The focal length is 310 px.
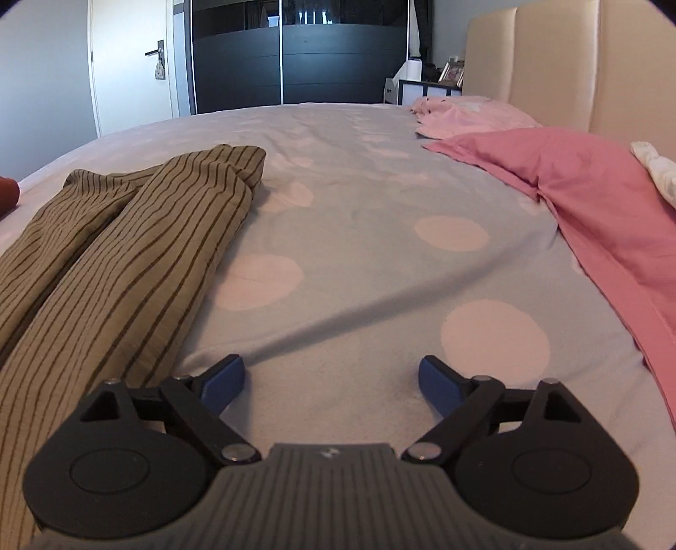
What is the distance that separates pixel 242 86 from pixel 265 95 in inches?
7.46

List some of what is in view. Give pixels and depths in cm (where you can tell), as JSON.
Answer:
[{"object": "white door", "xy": [131, 64], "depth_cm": 164.3}, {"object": "dark wardrobe", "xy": [296, 55], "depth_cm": 179.3}, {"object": "white cloth", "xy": [655, 169]}, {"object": "bedcover", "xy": [380, 271], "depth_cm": 22.0}, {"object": "cream headboard", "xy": [592, 64]}]

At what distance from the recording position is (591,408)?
0.12 meters

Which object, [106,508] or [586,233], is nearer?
[106,508]

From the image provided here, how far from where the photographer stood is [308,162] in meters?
0.44

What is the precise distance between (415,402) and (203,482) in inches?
4.43

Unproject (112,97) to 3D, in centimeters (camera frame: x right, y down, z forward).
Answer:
(-181.6, -153.0, 178.6)

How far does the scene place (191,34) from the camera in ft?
5.30

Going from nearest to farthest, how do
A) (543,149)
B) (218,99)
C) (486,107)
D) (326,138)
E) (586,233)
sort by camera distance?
1. (586,233)
2. (543,149)
3. (326,138)
4. (486,107)
5. (218,99)

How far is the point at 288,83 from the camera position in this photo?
1.92m

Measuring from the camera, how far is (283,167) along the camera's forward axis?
1.401 feet

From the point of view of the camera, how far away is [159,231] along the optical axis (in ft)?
0.68

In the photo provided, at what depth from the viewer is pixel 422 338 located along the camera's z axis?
169 mm

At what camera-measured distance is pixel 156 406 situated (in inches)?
3.04

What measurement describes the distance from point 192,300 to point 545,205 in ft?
1.29

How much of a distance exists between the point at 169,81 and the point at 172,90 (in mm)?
86

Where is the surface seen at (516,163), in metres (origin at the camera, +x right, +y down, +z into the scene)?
(0.281, -0.184, 0.399)

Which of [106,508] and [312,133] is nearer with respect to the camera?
[106,508]
